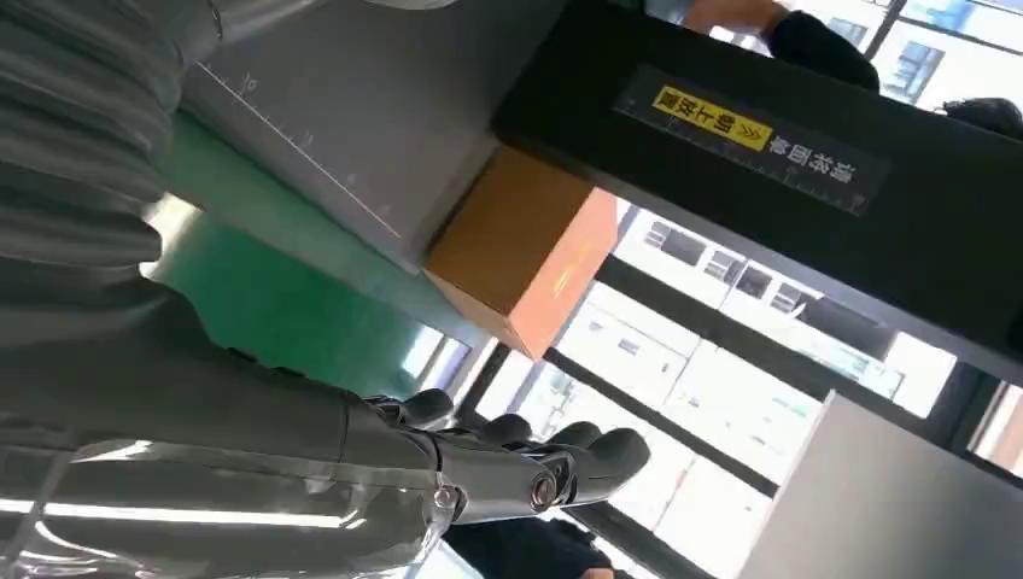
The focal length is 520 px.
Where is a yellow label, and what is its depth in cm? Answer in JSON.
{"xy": [697, 111], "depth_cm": 42.1}
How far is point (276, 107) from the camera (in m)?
0.275
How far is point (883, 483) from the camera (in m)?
2.110
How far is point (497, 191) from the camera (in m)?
0.504
